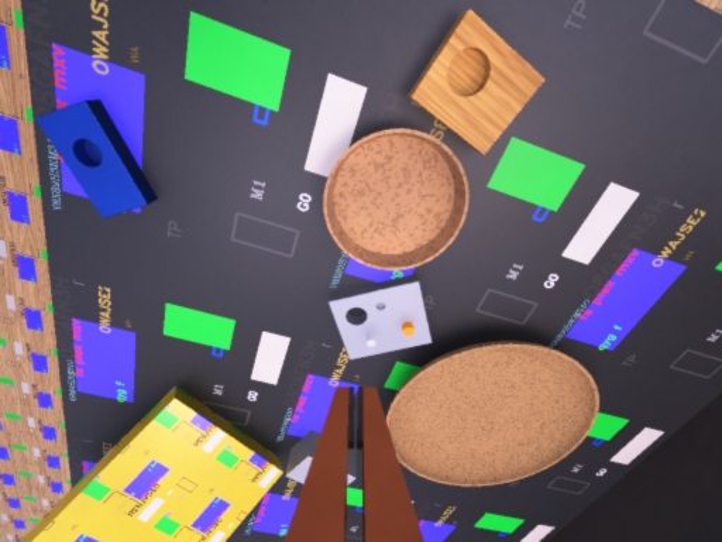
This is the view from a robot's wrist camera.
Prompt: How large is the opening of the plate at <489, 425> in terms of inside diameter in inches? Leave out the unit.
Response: 8

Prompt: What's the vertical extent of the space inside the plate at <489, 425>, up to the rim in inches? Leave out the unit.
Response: 1

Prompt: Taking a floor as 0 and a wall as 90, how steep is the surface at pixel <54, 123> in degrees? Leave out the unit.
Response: 0

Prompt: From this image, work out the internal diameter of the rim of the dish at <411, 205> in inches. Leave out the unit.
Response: 4

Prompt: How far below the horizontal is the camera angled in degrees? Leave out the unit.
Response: 62

